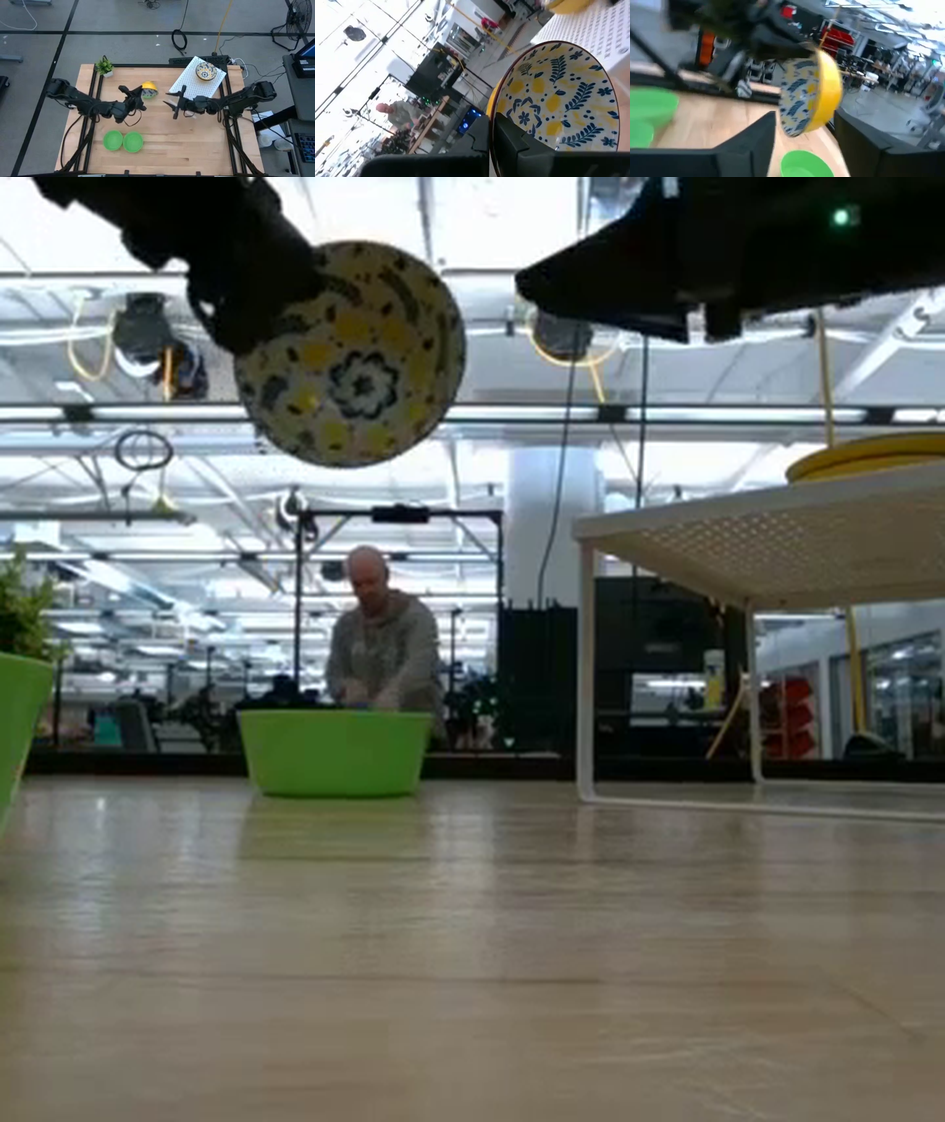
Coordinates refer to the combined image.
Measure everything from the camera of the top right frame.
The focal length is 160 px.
Is the gripper more to the left than the held bowl at pixel (810, 95) is? (Y/N)
Y.
Seen from my wrist camera, is the green bowl at pixel (801, 165) above or below my line, and how far? Answer in a sentence.
In the end effector frame, the vertical misalignment between the approach axis and the green bowl at pixel (801, 165) is 248 mm down.
Ignoring left-right and up-down, how far ahead of the fingers along the gripper's pointing direction is the green bowl at pixel (801, 165)? Answer in a sentence.
Along where the gripper points, the separation between its tips and the green bowl at pixel (801, 165) is 198 mm.
